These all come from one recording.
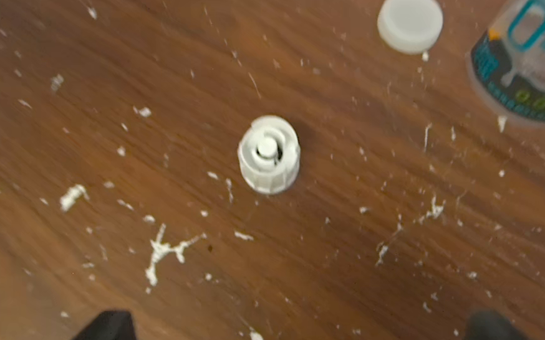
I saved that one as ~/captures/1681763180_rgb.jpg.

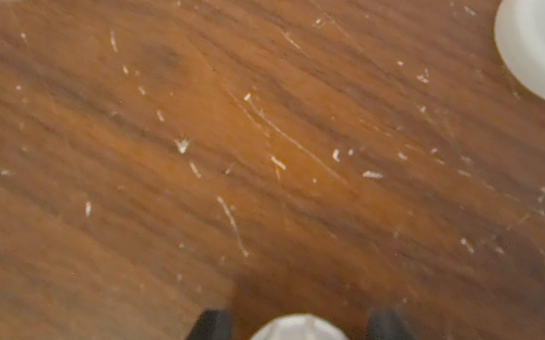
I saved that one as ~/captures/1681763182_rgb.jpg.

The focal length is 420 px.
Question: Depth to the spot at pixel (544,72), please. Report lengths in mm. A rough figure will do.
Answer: ~110 millimetres

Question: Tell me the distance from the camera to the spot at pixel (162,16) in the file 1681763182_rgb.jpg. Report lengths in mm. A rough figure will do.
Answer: ~125 millimetres

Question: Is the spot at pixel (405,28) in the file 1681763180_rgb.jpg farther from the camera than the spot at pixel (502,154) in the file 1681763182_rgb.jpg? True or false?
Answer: True

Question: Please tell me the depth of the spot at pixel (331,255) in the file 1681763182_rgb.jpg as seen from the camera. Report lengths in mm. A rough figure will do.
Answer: ~115 millimetres

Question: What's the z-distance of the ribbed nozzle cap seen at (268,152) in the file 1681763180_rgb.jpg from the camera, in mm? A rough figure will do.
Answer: ~227 millimetres

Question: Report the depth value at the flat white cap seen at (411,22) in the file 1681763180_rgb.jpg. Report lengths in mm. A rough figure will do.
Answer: ~271 millimetres

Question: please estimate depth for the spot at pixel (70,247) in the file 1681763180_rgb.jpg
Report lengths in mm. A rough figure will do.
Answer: ~232 millimetres

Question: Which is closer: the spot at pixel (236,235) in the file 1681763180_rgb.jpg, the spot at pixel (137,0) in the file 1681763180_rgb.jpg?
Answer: The spot at pixel (236,235) in the file 1681763180_rgb.jpg

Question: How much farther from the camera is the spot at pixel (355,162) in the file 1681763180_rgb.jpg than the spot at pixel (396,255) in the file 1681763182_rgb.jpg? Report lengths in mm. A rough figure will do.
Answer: 135 millimetres

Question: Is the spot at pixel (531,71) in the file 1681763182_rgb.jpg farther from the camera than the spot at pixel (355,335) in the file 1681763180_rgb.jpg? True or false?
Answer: False

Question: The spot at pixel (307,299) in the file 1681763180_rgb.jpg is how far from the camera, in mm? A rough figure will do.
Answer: ~226 millimetres

